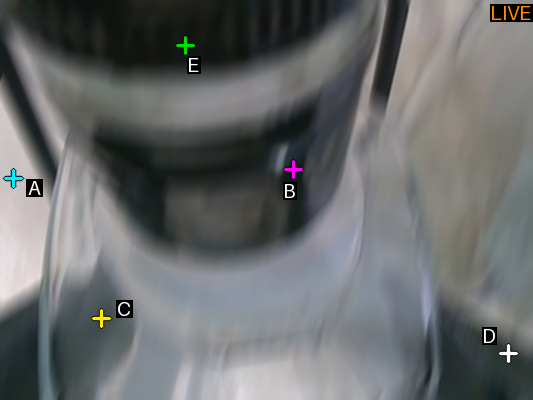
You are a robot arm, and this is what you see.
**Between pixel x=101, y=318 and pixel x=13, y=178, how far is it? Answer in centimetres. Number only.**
19

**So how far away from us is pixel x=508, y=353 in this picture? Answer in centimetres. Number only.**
9

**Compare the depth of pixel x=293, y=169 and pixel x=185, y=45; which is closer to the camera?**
pixel x=185, y=45

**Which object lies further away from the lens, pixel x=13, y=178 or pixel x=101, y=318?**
pixel x=13, y=178

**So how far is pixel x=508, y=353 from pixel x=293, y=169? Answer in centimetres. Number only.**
4

